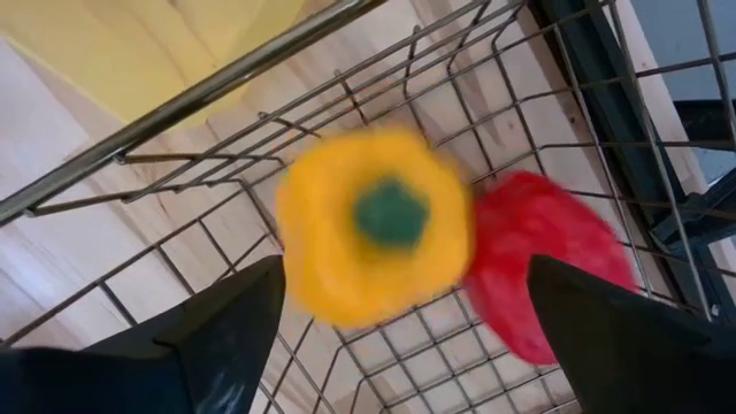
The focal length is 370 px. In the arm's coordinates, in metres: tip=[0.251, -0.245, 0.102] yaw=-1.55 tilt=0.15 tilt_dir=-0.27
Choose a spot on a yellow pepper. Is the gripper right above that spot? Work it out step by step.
Yellow pepper: pixel (374, 199)
Where the gripper would land: (399, 246)
Gap right in the picture ≈ -0.009 m
Gap up in the picture ≈ 0.017 m
Picture right, in the arm's axes = (cos(yaw), sin(yaw)) = (cos(-1.55), sin(-1.55)) = (0.021, -1.000)
Picture up, in the arm's axes = (-sin(yaw), cos(yaw)) = (1.000, 0.021)
Move = gap right · picture right + gap up · picture up = -0.009 · (0.021, -1.000) + 0.017 · (1.000, 0.021) = (0.017, 0.009) m
Goal = tip + move = (0.251, -0.245) + (0.017, 0.009) = (0.268, -0.236) m
Distance to move = √(0.017² + 0.009²) = 0.019 m
Lined up (within 0.02 m)? 0.019 < 0.02, so yes
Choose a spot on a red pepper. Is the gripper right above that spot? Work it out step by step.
Red pepper: pixel (533, 222)
Where the gripper would land: (399, 246)
Gap right in the picture ≈ 0.057 m
Gap up in the picture ≈ 0.004 m
Picture right, in the arm's axes = (cos(yaw), sin(yaw)) = (cos(-1.55), sin(-1.55)) = (0.021, -1.000)
Picture up, in the arm's axes = (-sin(yaw), cos(yaw)) = (1.000, 0.021)
Move = gap right · picture right + gap up · picture up = 0.057 · (0.021, -1.000) + 0.004 · (1.000, 0.021) = (0.005, -0.057) m
Goal = tip + move = (0.251, -0.245) + (0.005, -0.057) = (0.256, -0.302) m
Distance to move = √(0.005² + (-0.057)²) = 0.057 m
Lined up (within 0.02 m)? 0.057 ≥ 0.02, so no
